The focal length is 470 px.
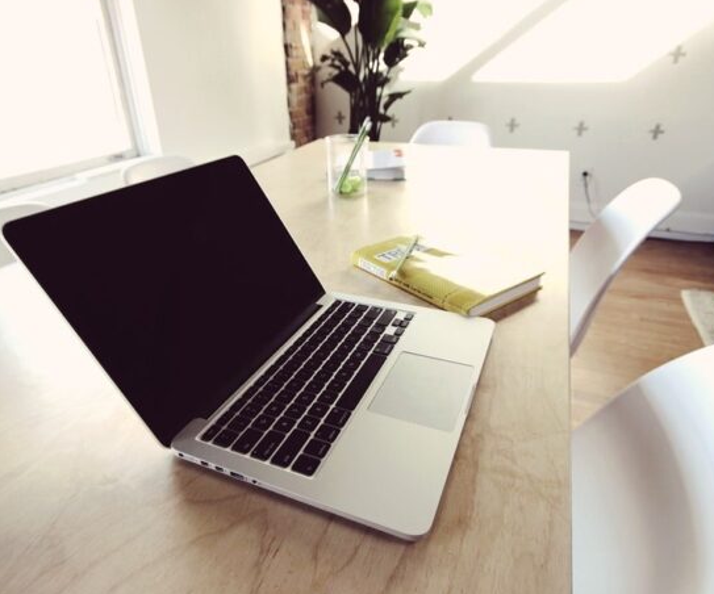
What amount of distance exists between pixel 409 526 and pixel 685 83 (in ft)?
10.2

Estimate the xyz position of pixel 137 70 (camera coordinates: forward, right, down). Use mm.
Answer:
(2060, -962, -994)

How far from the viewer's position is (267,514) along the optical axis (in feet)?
1.31

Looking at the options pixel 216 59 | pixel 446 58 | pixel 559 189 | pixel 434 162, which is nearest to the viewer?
pixel 559 189

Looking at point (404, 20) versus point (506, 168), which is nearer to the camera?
point (506, 168)

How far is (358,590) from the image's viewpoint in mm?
341

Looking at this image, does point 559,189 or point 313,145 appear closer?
point 559,189

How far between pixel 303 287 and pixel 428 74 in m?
2.84

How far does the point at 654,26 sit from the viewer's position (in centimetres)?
254

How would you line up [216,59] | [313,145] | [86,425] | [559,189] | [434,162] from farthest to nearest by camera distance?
[216,59] → [313,145] → [434,162] → [559,189] → [86,425]

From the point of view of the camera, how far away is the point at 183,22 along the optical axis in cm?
216

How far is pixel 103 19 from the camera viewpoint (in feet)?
6.46

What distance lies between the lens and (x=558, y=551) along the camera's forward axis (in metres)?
0.36

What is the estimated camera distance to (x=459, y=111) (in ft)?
10.2

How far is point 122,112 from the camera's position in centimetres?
213

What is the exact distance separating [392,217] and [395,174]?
355 mm

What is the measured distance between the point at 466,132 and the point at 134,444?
74.4 inches

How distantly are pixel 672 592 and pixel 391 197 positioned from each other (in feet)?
3.24

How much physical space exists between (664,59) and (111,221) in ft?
10.1

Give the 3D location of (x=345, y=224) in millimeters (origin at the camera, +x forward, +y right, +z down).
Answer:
(1065, -27, -164)

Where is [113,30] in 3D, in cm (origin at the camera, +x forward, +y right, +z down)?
(202, -104, -114)

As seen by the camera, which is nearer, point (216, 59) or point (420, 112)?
point (216, 59)

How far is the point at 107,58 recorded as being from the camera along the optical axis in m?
2.03
